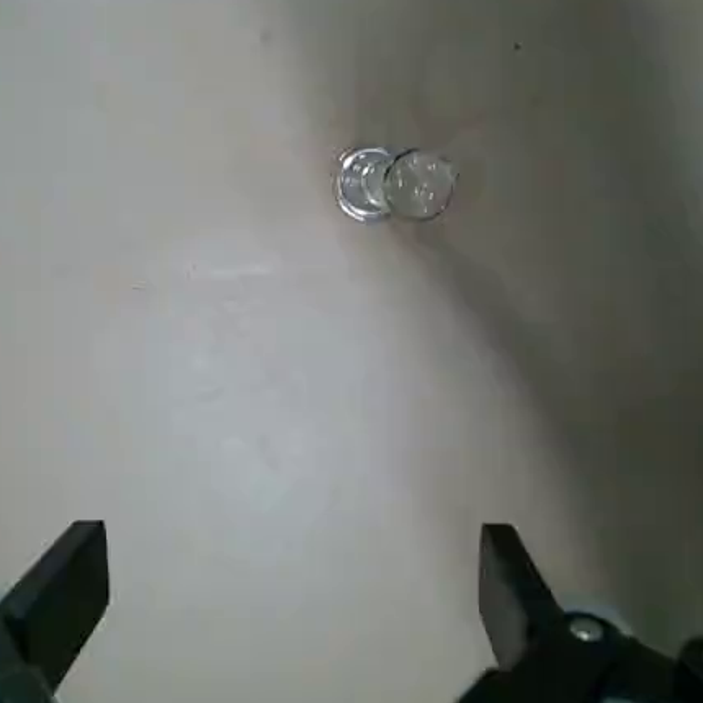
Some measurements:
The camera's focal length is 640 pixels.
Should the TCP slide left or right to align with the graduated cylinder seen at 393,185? Looks like right.
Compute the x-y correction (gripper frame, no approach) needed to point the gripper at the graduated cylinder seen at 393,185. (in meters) It's 0.051 meters to the right and 0.117 meters up.
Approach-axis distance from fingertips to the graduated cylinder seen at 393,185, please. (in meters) Around 0.367 meters to go.
